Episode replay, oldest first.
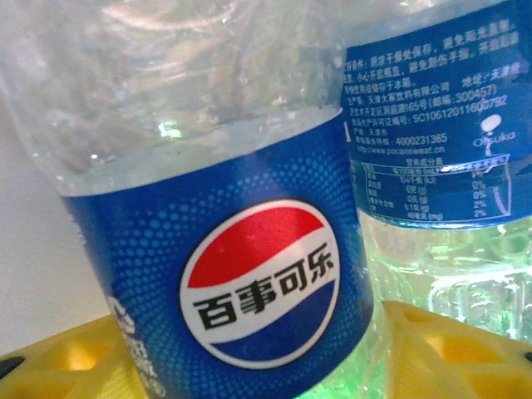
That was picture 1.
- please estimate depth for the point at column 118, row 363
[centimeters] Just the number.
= 6.5
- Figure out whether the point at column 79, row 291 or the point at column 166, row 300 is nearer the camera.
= point at column 166, row 300
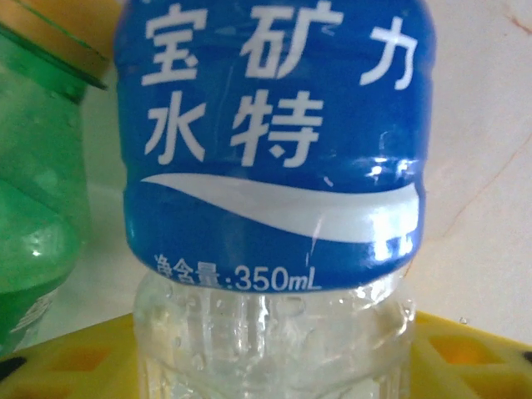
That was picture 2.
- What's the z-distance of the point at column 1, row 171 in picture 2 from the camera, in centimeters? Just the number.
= 6.5
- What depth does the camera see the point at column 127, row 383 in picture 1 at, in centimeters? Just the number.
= 6.8
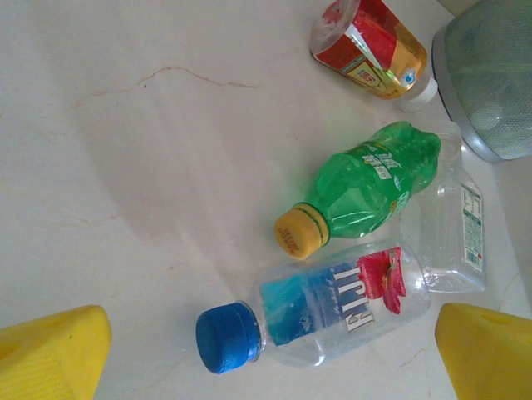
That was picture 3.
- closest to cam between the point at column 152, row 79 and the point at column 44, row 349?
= point at column 44, row 349
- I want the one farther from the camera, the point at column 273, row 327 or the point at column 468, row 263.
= point at column 468, row 263
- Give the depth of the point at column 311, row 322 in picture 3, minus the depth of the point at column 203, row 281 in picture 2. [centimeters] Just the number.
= 10.5
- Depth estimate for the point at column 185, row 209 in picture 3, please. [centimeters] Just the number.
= 19.8
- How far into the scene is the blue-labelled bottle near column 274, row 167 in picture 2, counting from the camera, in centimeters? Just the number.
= 5.6
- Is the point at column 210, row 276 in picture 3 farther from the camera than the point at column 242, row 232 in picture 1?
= Yes.
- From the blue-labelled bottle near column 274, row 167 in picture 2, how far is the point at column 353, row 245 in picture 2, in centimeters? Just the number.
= 2.0
